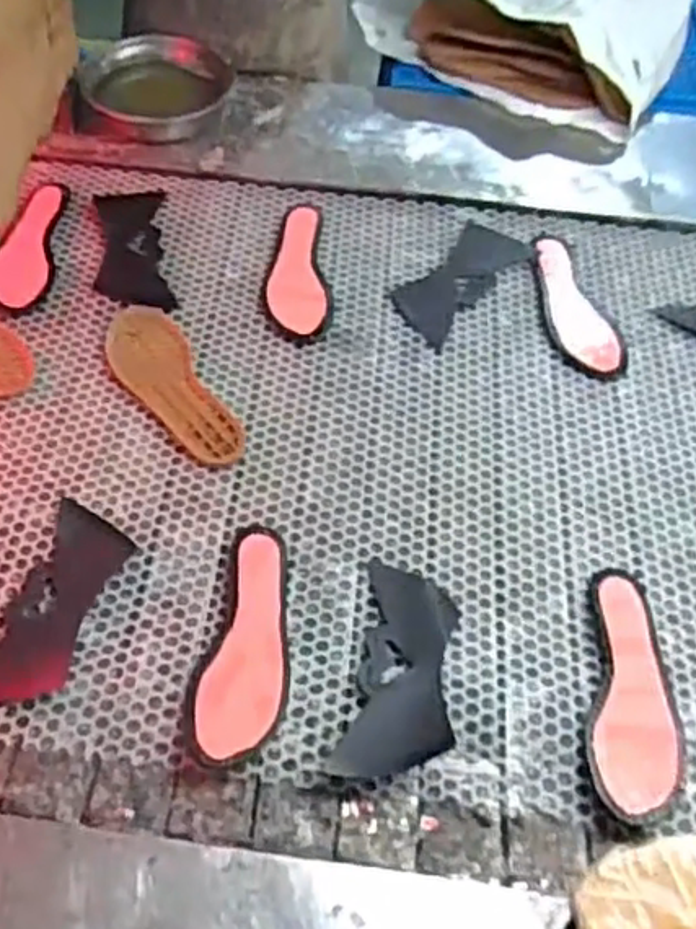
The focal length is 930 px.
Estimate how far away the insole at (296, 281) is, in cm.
111.0
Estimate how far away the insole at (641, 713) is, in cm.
79.7
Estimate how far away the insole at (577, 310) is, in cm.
110.6
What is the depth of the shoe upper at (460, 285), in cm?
112.0
